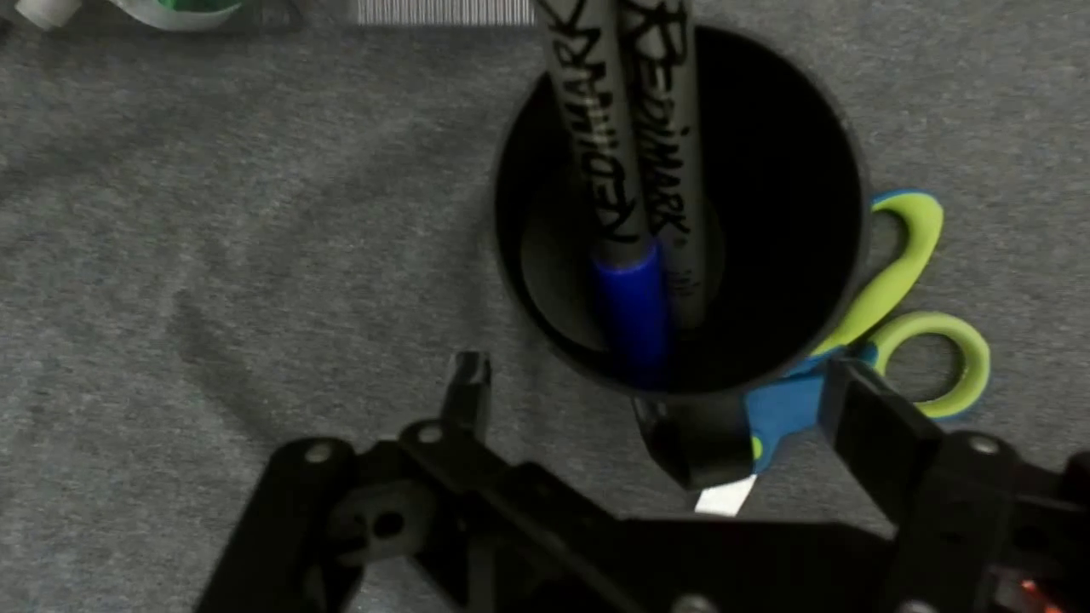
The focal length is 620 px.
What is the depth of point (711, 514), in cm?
23.3
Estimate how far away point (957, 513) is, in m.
0.09
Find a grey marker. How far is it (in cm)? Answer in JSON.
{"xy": [664, 60], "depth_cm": 12.8}
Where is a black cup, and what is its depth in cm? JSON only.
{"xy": [785, 258], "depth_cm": 16.7}
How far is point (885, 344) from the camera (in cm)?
22.8
